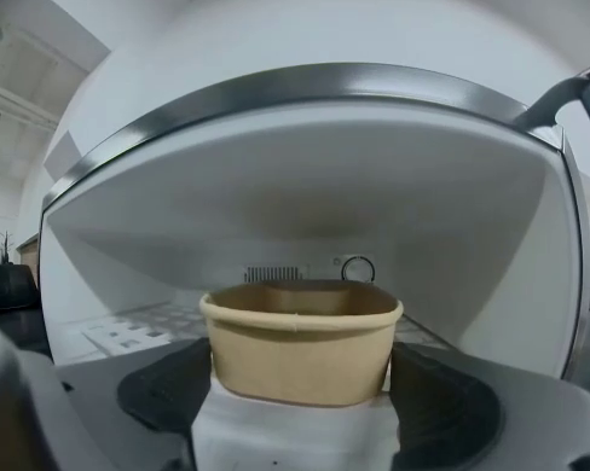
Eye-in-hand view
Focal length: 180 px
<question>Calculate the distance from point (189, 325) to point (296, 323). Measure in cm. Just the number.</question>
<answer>18.4</answer>
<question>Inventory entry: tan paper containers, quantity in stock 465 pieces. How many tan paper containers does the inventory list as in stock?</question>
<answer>The inventory lists 465 pieces in stock.</answer>
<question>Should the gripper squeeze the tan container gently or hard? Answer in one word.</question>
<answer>Gently</answer>
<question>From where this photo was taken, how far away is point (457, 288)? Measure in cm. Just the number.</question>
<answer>10.0</answer>
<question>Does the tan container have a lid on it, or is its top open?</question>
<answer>Its top is open, with no lid on it.</answer>
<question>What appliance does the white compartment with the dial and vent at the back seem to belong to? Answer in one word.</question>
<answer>Fridge</answer>
